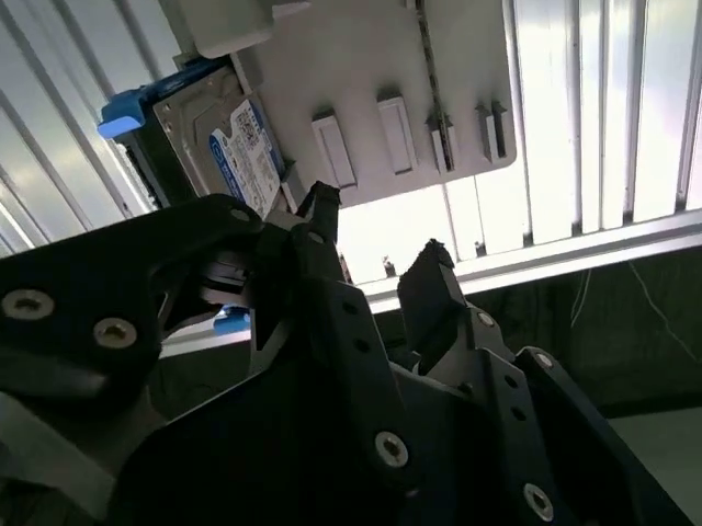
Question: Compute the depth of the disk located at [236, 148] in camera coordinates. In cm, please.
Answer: Approximately 23.5 cm.

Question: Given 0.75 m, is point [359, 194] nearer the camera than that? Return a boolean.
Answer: True

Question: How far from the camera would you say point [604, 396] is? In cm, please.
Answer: Close to 163.9 cm.

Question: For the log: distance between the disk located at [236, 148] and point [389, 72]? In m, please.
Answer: My estimate is 0.123 m.

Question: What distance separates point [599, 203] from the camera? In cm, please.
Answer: 34.8 cm or so.

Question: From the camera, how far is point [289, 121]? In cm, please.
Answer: Looks like 30.9 cm.

